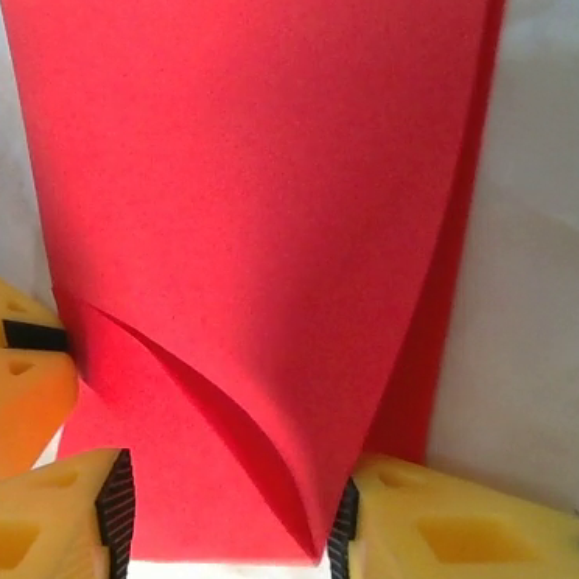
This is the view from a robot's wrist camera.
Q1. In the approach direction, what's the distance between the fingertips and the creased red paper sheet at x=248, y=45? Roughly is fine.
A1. 2 centimetres from the fingertips.

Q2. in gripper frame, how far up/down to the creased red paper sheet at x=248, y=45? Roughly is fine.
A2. You'd move 6 centimetres up.

